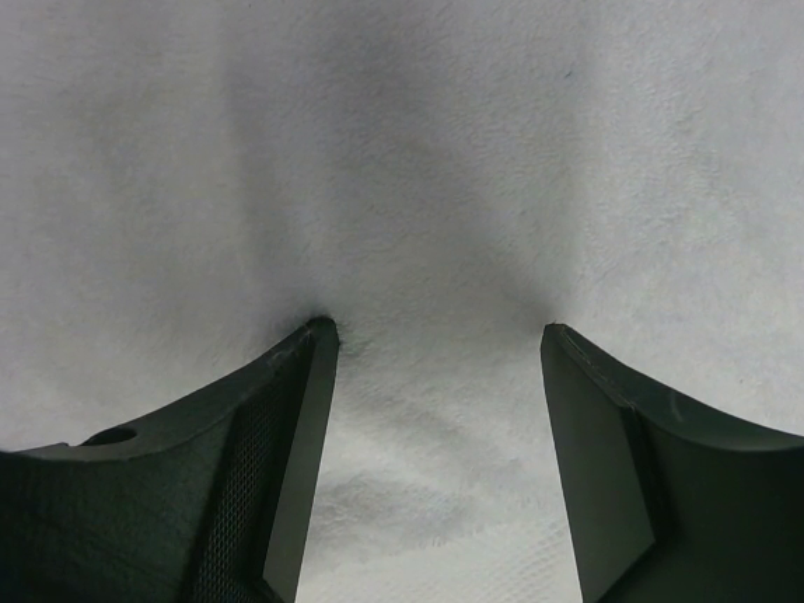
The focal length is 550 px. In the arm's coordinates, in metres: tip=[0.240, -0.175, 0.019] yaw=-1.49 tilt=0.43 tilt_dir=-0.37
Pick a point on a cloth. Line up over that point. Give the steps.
Cloth: pixel (450, 140)
Going straight down, the gripper lands at: (432, 323)
Error right in the picture ≈ 0.004 m
Error up in the picture ≈ 0.052 m
Picture right, in the arm's axes = (cos(yaw), sin(yaw)) = (cos(-1.49), sin(-1.49)) = (0.081, -0.997)
Picture up, in the arm's axes = (-sin(yaw), cos(yaw)) = (0.997, 0.081)
Move = error right * picture right + error up * picture up = 0.004 * (0.081, -0.997) + 0.052 * (0.997, 0.081) = (0.052, 0.000) m
Target = tip + move = (0.240, -0.175) + (0.052, 0.000) = (0.292, -0.175) m
Distance to move = sqrt(0.052^2 + 0.000^2) = 0.052 m
Lined up already (within 0.02 m)? 0.052 >= 0.02, so no
